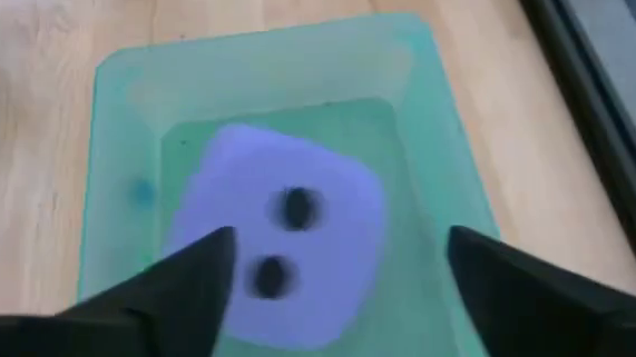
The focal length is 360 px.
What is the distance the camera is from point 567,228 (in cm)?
22.5

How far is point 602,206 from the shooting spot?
0.230m

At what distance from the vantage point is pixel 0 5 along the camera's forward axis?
0.975 ft

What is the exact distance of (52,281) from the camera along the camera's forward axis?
21.3 cm

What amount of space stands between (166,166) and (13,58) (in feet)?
0.545

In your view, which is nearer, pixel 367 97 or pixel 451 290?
pixel 451 290

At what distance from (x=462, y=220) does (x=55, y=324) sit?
0.719 ft

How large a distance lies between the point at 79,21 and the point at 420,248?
31.6cm

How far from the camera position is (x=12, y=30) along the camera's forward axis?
0.941ft

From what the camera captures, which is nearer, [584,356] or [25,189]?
[584,356]

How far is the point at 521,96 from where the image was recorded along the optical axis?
0.854 ft

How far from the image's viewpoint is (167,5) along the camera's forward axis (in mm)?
295

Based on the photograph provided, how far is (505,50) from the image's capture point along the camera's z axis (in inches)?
10.82

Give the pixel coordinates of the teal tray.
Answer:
(115,145)

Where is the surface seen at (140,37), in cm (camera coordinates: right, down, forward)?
(-14.1, -11.2, 28.3)

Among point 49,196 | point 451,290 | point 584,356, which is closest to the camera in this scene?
point 584,356

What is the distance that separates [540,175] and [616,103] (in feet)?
0.220

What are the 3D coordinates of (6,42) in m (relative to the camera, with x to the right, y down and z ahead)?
(-0.251, -0.109, 0.282)

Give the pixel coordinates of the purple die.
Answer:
(271, 250)
